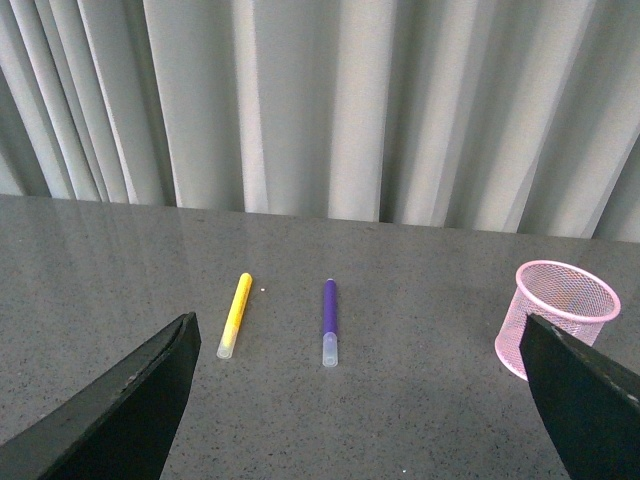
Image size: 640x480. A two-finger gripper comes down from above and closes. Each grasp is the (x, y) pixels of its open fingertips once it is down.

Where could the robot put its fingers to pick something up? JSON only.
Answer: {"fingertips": [[223, 311], [253, 313]]}

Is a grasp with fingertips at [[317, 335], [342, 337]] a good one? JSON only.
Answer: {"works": true}

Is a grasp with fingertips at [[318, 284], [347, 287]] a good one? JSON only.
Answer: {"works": false, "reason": "slips"}

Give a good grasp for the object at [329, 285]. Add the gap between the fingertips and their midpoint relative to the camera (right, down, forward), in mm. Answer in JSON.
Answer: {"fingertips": [[314, 320], [345, 322]], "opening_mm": 36, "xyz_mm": [12, 88, 463]}

